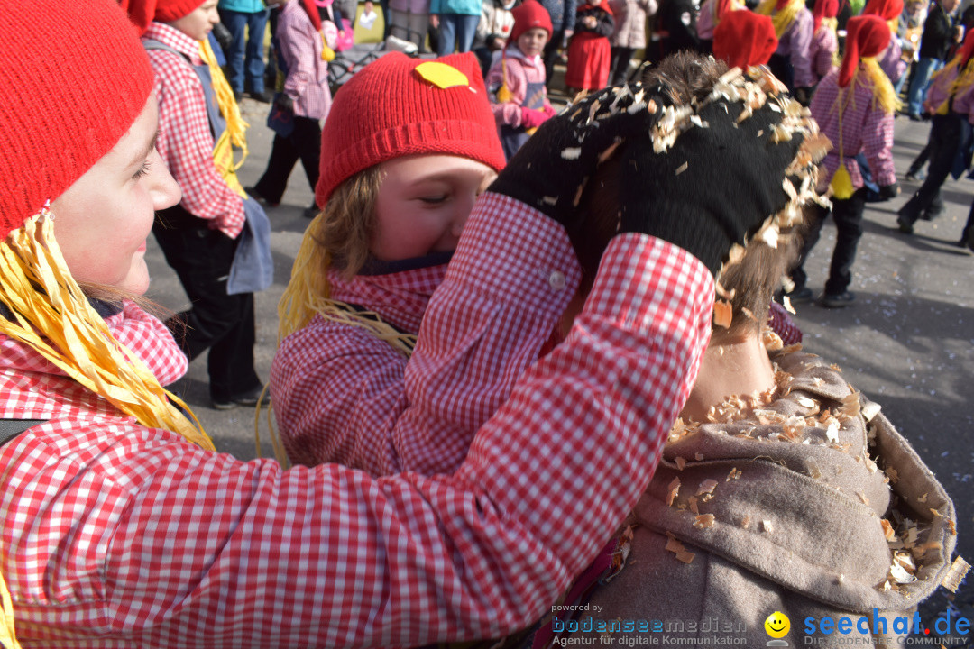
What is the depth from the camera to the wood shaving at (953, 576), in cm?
127.3
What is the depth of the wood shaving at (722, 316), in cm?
105.4
